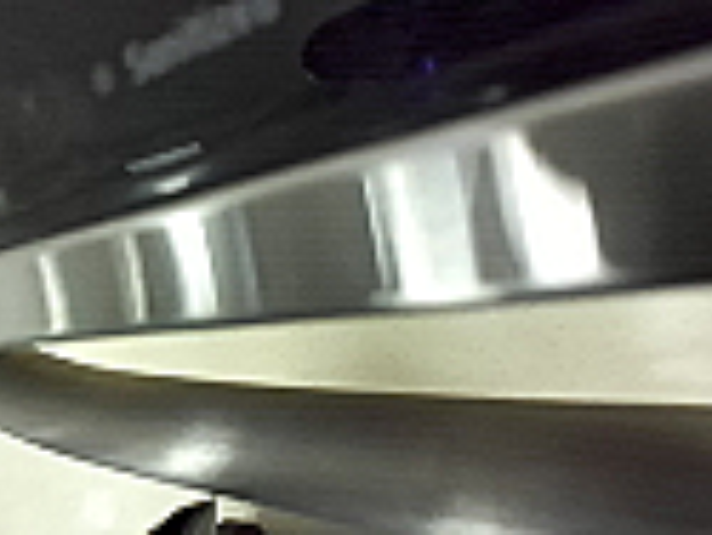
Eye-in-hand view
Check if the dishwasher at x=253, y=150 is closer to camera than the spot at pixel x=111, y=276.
Yes.
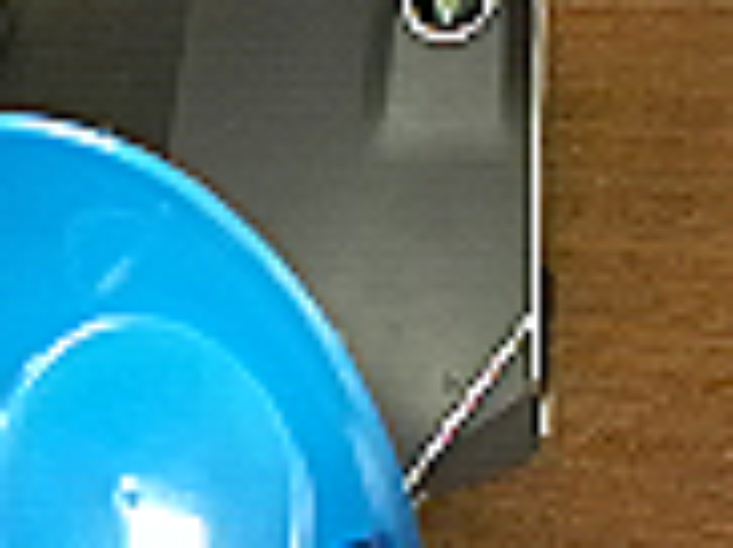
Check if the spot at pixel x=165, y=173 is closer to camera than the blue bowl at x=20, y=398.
Yes.
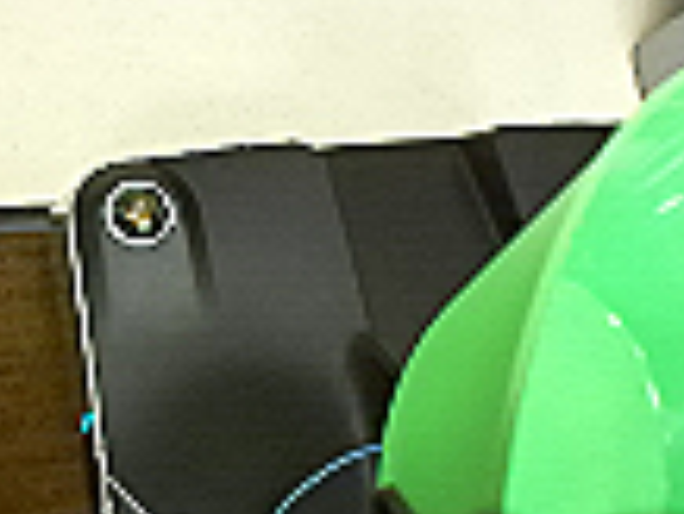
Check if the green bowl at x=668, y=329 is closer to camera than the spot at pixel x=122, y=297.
Yes.
